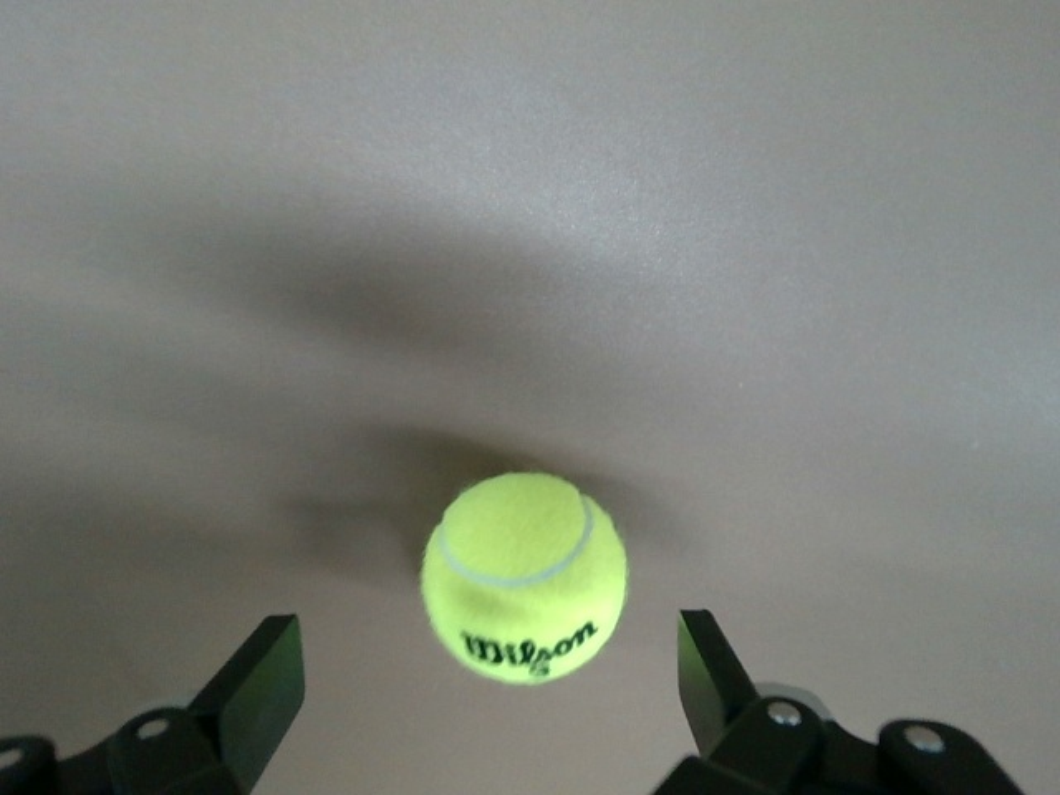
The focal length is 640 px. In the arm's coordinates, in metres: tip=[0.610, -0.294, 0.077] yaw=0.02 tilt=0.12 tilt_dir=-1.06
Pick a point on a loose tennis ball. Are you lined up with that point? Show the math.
Loose tennis ball: at (525, 577)
Spot straight below the gripper: (491, 584)
Error right in the picture ≈ 0.010 m
Error up in the picture ≈ 0.003 m
Picture right, in the arm's axes = (cos(yaw), sin(yaw)) = (cos(0.02), sin(0.02)) = (1.000, 0.020)
Picture up, in the arm's axes = (-sin(yaw), cos(yaw)) = (-0.020, 1.000)
Move = error right × picture right + error up × picture up = 0.010 × (1.000, 0.020) + 0.003 × (-0.020, 1.000) = (0.010, 0.003) m
Target = tip + move = (0.610, -0.294) + (0.010, 0.003) = (0.620, -0.291) m
Distance to move = √(0.010² + 0.003²) = 0.010 m
Lined up (within 0.02 m)? 0.010 < 0.02, so yes
